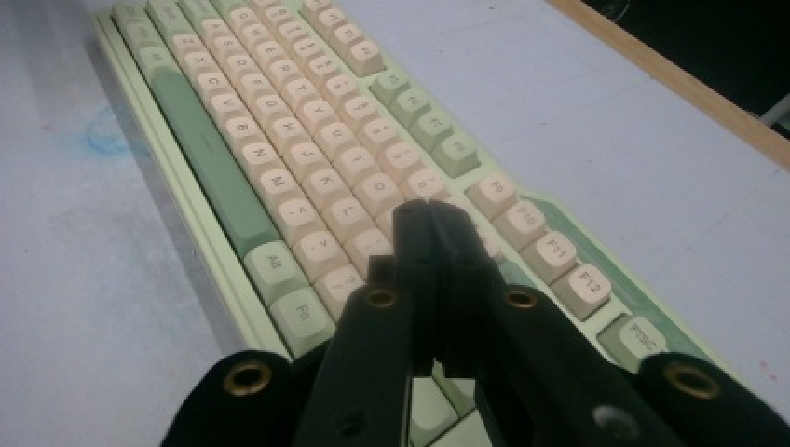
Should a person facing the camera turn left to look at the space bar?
no

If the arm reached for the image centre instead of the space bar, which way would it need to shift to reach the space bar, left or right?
left

